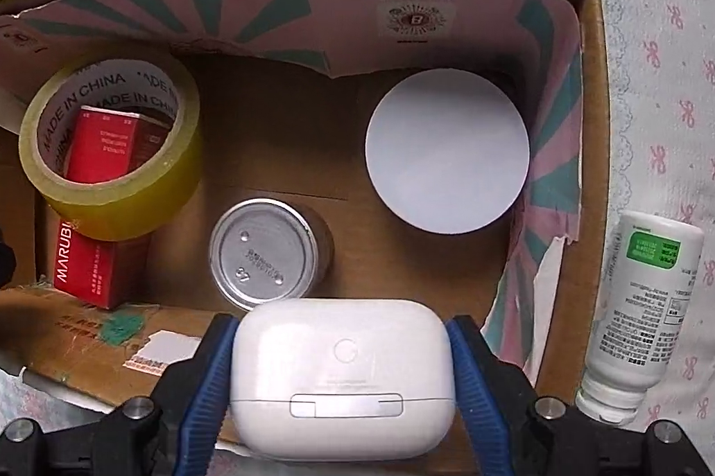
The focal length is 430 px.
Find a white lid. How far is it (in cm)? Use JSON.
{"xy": [449, 154], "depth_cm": 16.6}
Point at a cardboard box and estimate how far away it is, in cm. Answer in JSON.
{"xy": [283, 129], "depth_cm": 21.8}
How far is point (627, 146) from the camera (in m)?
0.191
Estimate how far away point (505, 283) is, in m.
0.185
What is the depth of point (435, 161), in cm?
16.7
